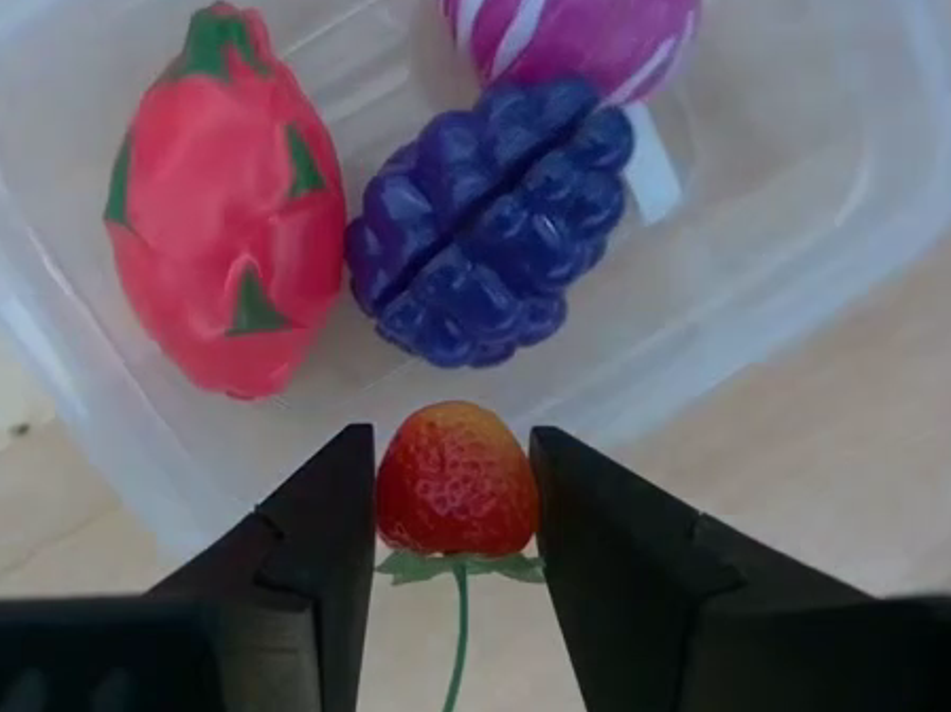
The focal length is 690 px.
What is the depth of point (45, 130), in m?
0.158
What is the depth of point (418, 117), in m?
0.166
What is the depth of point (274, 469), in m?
0.178
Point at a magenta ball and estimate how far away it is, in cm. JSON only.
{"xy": [555, 15], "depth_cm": 12.0}
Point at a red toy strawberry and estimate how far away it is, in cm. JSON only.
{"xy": [458, 496], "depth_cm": 9.9}
